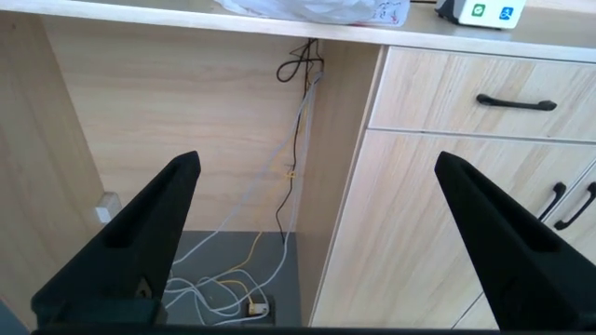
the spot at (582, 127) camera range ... 21 in.
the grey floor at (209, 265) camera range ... 45 in.
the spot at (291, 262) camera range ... 46 in.
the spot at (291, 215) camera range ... 49 in.
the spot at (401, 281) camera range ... 31 in.
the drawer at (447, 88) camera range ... 18 in.
